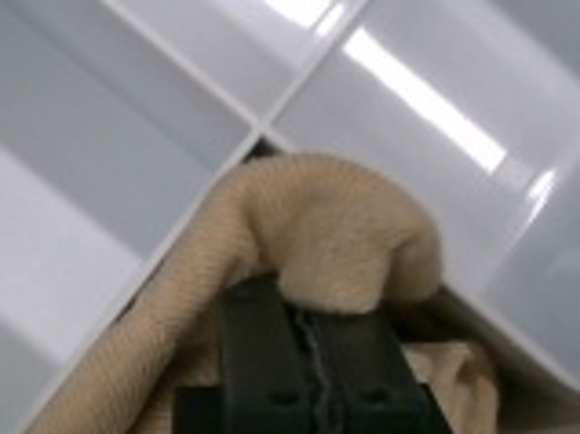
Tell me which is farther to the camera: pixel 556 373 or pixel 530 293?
pixel 530 293

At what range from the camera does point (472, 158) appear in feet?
0.520

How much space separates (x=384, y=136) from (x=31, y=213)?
6.8 cm

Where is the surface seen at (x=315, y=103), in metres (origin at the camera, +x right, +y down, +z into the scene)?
(0.004, -0.021, 0.153)

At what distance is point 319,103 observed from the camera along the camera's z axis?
0.153 m

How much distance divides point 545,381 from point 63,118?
0.311ft

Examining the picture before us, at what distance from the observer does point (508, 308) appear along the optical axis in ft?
0.503

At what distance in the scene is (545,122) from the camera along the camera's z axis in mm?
161

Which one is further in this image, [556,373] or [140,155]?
[140,155]

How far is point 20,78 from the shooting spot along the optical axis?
0.145 meters

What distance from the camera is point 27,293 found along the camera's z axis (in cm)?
14.4

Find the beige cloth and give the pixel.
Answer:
[308, 238]

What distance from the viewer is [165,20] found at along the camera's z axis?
149mm

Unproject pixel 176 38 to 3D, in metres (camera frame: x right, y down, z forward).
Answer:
(-0.021, -0.033, 0.149)

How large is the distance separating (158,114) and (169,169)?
0.047 ft

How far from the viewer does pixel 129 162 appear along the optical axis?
0.484ft

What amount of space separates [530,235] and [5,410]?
10.6cm
